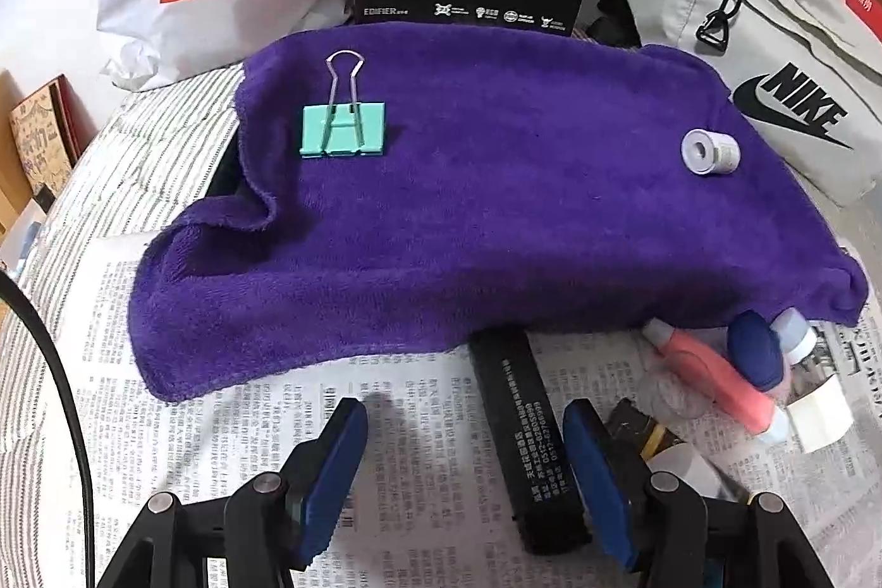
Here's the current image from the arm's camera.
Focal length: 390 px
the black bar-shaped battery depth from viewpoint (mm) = 111
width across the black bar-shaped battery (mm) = 20
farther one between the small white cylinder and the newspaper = small white cylinder
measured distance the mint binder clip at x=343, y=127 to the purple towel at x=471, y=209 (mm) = 77
